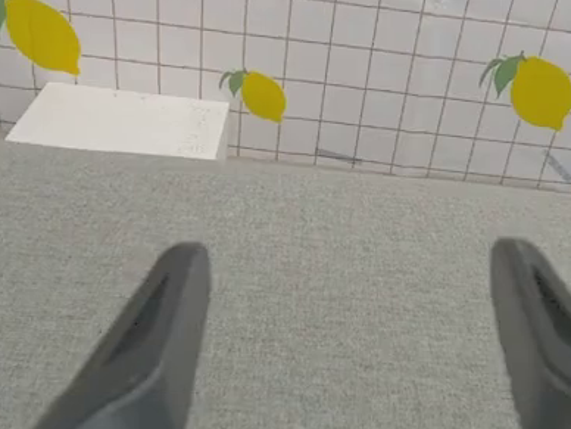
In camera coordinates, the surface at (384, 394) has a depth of 0.250 m.
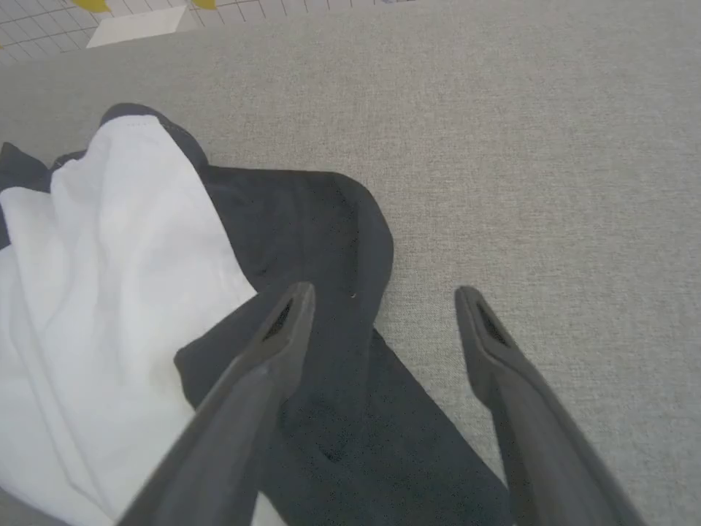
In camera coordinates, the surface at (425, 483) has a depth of 0.161 m.
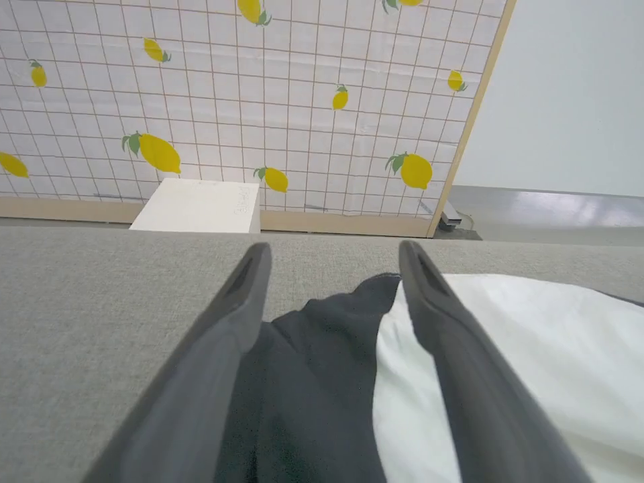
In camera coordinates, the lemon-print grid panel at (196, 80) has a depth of 0.642 m.
